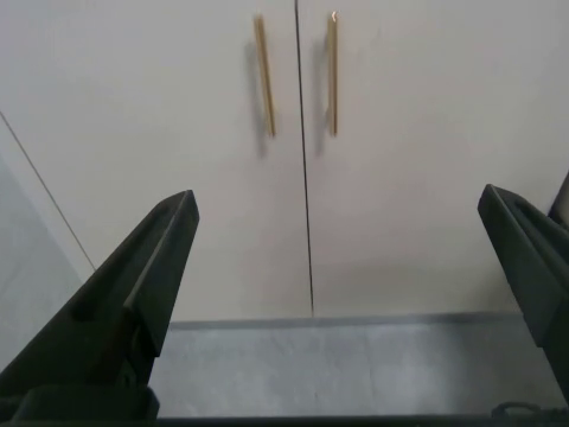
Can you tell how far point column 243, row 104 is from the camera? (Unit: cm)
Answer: Depth: 50.5 cm.
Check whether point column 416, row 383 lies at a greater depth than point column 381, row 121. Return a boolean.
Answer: true
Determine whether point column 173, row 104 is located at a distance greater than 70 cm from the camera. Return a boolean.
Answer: false
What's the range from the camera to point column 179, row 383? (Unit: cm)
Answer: It's roughly 83.1 cm from the lens.
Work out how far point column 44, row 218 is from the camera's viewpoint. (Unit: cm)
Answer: 64.1 cm, roughly.
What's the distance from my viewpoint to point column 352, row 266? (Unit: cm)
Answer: It's roughly 70.1 cm from the lens.
